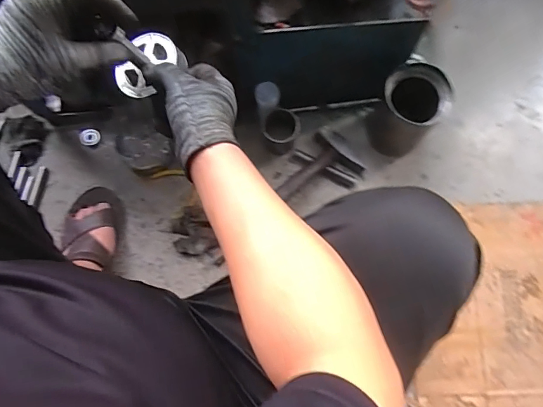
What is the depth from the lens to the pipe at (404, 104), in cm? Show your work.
Opposite edges: (439, 69), (376, 151)
True span across the line of sight ≈ 20.6 cm
Span in pixels = √((439 - 376)² + (151 - 69)²) = 103 px
Focal length ≈ 420 px
Distance from the camera = focal length · true span / span in pixels = 420 · 20.6 / 103 = 84.0 cm
